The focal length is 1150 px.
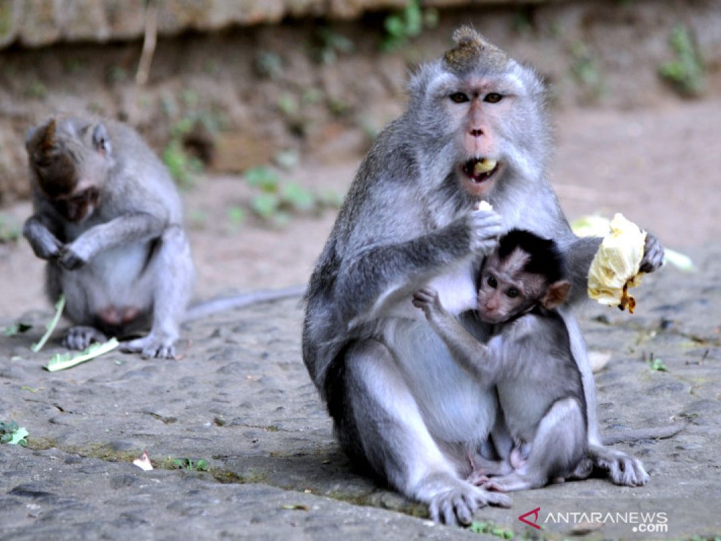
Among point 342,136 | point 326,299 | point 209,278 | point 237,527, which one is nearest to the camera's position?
point 237,527

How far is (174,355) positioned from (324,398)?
101 inches

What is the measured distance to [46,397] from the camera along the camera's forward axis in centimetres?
609

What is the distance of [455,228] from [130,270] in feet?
14.1

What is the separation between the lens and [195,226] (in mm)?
11308

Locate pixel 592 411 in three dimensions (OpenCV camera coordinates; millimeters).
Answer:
(989, 601, 4908)

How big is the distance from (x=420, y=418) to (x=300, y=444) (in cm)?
92

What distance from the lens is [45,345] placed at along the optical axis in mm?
7754

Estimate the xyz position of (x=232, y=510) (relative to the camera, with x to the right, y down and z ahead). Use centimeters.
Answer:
(-48, 90, 429)

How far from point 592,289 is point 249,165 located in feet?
26.3

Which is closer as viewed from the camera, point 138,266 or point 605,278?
point 605,278

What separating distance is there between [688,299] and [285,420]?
330cm

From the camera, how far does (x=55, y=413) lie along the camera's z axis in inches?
228

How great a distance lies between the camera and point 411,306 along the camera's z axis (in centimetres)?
475

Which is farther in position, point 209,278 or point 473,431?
point 209,278

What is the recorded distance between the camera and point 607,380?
6.22m

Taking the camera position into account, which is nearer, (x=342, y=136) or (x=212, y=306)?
(x=212, y=306)

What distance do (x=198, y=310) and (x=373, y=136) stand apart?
4.79m

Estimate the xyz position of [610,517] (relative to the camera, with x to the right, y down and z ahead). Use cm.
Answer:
(92, 91, 425)

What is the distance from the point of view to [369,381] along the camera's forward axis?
14.9ft

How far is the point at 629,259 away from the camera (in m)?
4.68

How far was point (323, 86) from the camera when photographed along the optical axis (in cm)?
1257

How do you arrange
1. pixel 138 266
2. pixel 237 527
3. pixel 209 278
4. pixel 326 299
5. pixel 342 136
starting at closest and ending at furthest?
pixel 237 527, pixel 326 299, pixel 138 266, pixel 209 278, pixel 342 136
